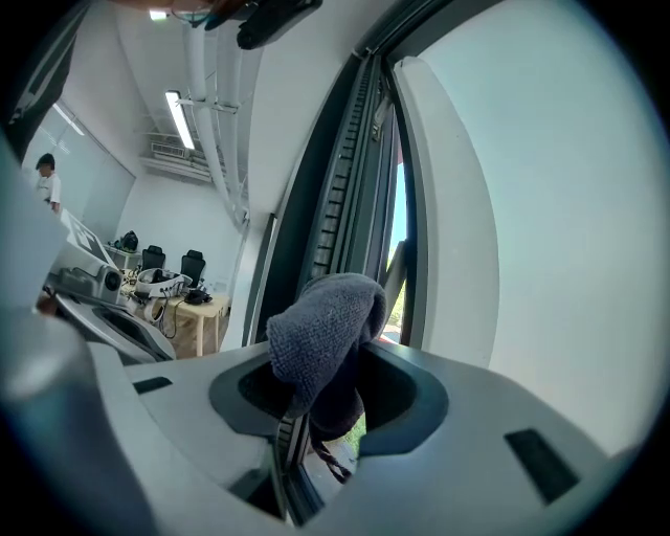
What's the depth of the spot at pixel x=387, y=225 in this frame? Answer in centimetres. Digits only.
22.0

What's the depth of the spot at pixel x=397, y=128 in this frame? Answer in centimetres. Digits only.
23.5

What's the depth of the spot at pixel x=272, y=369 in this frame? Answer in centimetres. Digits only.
6.4

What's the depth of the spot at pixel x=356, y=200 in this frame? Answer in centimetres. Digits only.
14.0

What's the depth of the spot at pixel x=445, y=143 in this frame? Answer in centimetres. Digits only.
17.3

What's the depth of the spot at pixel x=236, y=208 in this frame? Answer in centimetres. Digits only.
230.6

